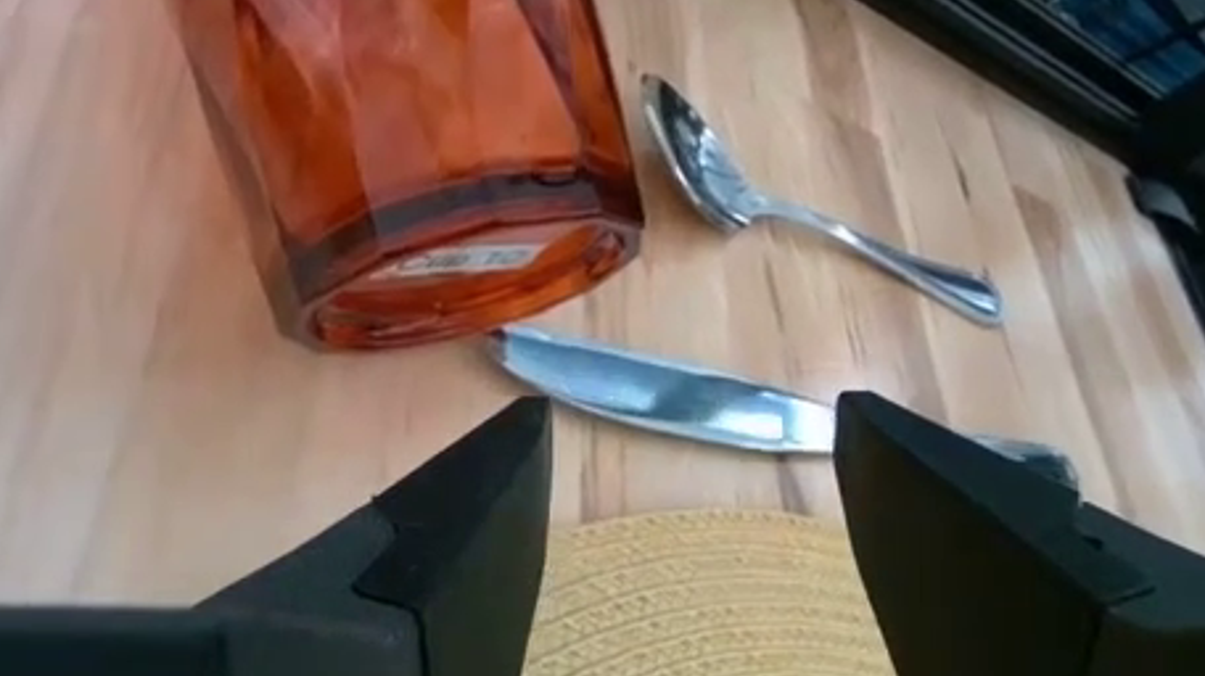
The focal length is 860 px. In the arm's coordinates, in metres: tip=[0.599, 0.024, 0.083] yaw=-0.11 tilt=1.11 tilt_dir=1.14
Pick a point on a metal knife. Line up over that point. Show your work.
Metal knife: pixel (680, 400)
Spot straight below the gripper: (463, 598)
Error right in the image: about 0.049 m
Error up in the image: about 0.056 m
Image right, in the arm's axes = (cos(yaw), sin(yaw)) = (cos(-0.11), sin(-0.11)) = (0.994, -0.110)
Image up, in the arm's axes = (-sin(yaw), cos(yaw)) = (0.110, 0.994)
Move = error right * image right + error up * image up = 0.049 * (0.994, -0.110) + 0.056 * (0.110, 0.994) = (0.055, 0.050) m
New position = tip + move = (0.599, 0.024) + (0.055, 0.050) = (0.654, 0.074) m
Length of the move = sqrt(0.055^2 + 0.050^2) = 0.074 m
Lined up before the move (within 0.02 m)? 0.074 >= 0.02, so no
